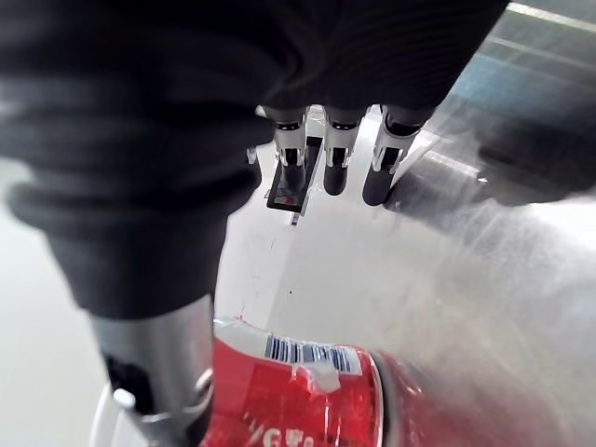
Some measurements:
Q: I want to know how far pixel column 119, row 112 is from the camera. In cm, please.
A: 4.3
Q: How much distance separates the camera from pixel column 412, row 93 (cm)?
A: 8.7
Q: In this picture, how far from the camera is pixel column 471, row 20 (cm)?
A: 6.4
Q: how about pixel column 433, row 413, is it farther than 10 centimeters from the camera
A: Yes.
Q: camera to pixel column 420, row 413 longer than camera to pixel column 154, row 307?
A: Yes.
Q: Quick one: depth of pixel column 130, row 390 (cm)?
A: 6.7
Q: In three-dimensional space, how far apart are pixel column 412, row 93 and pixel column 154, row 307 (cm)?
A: 9.4
